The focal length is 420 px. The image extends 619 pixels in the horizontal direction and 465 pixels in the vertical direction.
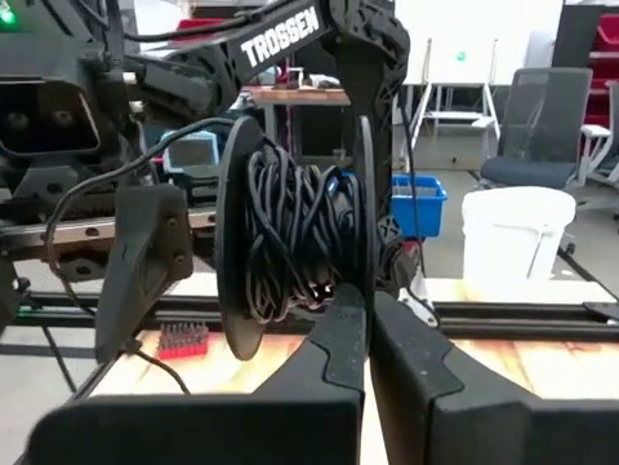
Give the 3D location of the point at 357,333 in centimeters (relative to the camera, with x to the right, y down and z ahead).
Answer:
(0.9, 1.9, 7.7)

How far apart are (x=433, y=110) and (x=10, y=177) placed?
500.7cm

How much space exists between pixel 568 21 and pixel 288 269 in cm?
447.5

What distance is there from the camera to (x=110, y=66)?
202 millimetres

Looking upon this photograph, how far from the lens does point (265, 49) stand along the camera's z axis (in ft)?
1.19

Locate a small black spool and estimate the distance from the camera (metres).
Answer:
(288,239), 0.125 metres

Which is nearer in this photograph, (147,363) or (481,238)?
(147,363)

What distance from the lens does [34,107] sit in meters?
0.19

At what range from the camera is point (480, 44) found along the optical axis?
13.186 ft

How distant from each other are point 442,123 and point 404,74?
4.66 meters

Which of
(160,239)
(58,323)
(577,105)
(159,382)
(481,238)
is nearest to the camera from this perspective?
(160,239)

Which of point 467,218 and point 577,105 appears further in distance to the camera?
point 577,105

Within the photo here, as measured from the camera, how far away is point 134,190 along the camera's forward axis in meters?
0.20

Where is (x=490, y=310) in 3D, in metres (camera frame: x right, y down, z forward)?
(0.278, 0.120, 0.625)

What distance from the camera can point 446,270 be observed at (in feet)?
7.41

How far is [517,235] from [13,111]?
1676 mm

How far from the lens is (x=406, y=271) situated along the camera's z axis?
58.4 centimetres

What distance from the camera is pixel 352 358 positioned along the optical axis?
0.222ft
